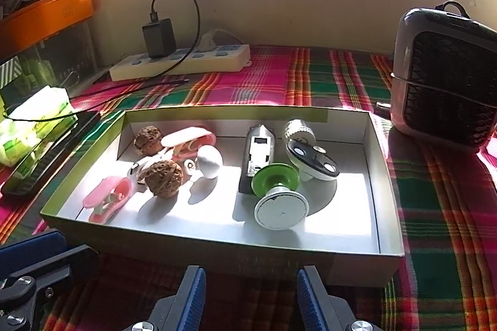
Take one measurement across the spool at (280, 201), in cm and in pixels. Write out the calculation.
Real size ≈ 4.4 cm
Endpoints: (277, 163), (283, 229)
Apparent size = √((283 − 277)² + (229 − 163)²) = 66 px
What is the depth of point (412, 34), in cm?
18.6
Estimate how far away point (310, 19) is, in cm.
44.2
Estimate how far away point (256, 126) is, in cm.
24.0
